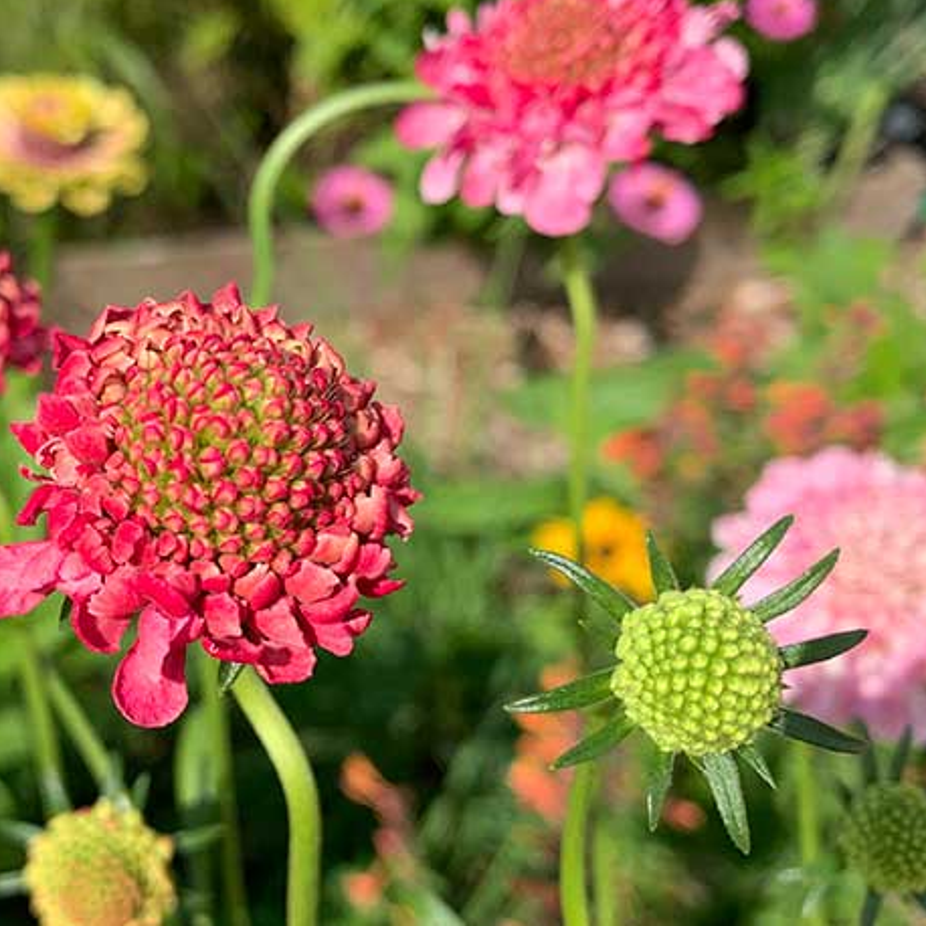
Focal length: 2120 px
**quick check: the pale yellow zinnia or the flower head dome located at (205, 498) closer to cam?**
flower head dome

